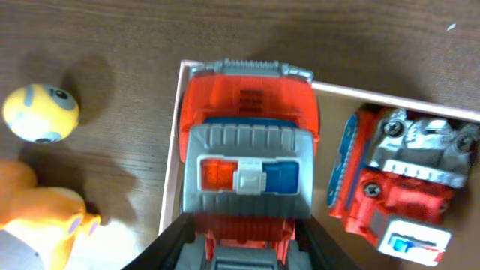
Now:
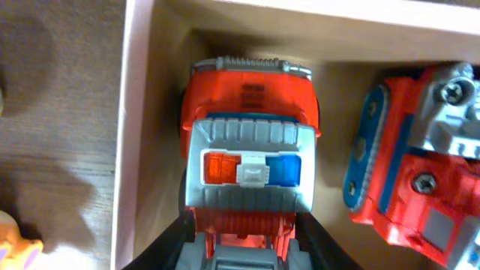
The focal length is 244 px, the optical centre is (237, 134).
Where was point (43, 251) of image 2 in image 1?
[101, 224]
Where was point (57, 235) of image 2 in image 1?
[110, 212]
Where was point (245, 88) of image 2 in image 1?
moved
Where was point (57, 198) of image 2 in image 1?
[111, 185]
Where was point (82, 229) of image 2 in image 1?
[127, 209]
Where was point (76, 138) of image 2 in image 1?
[126, 142]
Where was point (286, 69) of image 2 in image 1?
moved
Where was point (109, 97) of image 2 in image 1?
[150, 114]
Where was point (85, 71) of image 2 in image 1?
[134, 94]
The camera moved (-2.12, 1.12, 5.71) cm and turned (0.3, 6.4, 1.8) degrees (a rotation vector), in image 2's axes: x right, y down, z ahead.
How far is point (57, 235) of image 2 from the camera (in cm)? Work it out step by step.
Match in image 1: (110, 212)
Lens distortion: small
With the camera's turn undone = (110, 212) rotated by (-0.3, -6.4, -1.8) degrees = (76, 223)
Parallax in x = 76 - 57 = 19 px
Pixels from centre = 76 - 237 = -161 px
Depth = (focal length · move right - pixels from centre · move ahead) / parallax = (244 · (-2.12) - (-161) · 5.71) / 19 = (-517.28 - (-919.31)) / 19 = 402.03 / 19 = 21.2 cm
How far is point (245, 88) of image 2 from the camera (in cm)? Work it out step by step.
Match in image 1: it moved, so can't triangulate
Depth ≈ 9.7 cm
